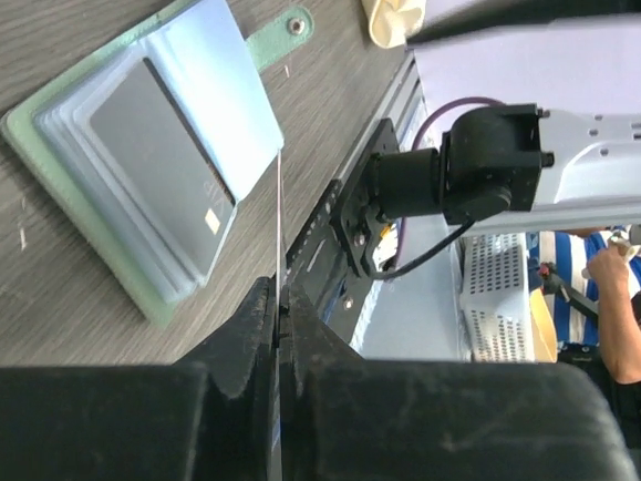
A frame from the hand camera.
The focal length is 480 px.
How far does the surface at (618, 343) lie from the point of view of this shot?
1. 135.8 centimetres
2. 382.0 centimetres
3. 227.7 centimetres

1. 135.8 centimetres

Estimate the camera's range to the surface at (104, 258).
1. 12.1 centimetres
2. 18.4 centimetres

2. 18.4 centimetres

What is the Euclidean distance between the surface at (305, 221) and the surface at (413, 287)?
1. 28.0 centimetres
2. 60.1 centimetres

1. 28.0 centimetres

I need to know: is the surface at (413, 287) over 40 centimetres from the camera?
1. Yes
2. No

1. Yes

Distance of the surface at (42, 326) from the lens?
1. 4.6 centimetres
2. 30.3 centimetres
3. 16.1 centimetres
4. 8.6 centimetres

3. 16.1 centimetres

